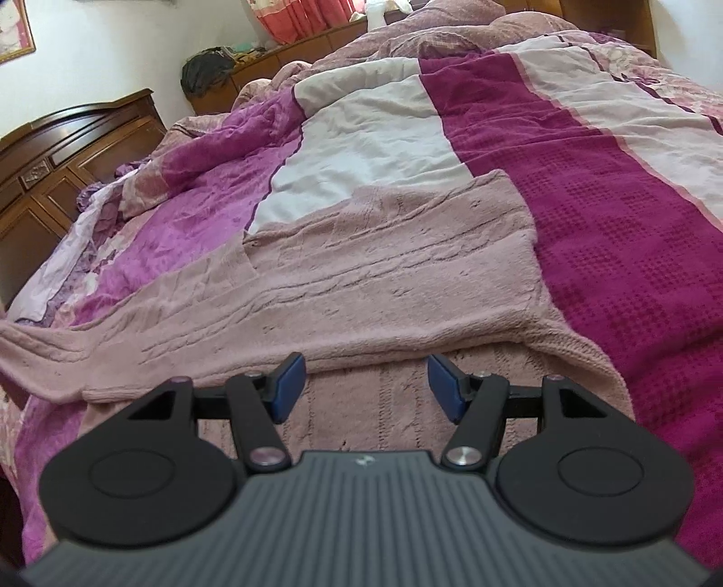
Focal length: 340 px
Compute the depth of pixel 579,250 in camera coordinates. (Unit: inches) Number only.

8.3

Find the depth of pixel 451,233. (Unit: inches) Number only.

10.3

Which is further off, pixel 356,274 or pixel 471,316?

pixel 356,274

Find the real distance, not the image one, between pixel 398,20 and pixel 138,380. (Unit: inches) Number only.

93.2

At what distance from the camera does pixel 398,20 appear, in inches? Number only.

67.9

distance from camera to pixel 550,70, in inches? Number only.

17.9

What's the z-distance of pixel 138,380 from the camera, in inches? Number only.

10.3

